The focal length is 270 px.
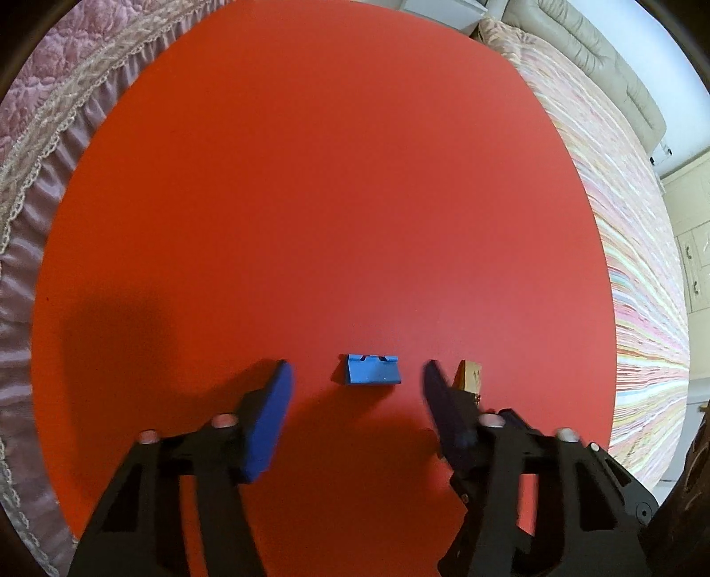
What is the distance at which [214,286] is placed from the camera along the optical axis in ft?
0.401

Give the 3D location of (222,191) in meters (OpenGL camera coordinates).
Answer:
(-0.076, 0.062, -0.132)

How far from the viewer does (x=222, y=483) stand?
51 mm

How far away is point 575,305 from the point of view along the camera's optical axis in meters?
0.186

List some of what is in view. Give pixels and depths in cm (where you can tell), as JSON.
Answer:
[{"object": "clothespin", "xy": [467, 375], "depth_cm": 14.1}, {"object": "white cabinet", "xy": [443, 9]}, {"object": "beige headboard", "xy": [590, 58]}, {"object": "red table", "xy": [333, 199], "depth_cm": 14.7}]

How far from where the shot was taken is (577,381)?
17.2 centimetres

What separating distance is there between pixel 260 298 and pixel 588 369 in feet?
0.894

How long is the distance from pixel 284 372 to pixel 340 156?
5.14 inches

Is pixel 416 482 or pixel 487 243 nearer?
pixel 416 482

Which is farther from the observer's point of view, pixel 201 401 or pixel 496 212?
pixel 496 212

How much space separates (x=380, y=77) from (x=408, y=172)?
0.119 m

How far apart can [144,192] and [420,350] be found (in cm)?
19.0

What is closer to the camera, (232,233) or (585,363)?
(232,233)

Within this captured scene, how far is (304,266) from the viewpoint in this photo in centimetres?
13.5

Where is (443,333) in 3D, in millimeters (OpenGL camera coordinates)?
(48, -18, -147)

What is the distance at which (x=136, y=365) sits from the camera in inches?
4.05

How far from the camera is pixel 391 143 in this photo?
16.7 cm

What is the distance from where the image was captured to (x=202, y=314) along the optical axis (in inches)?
4.64
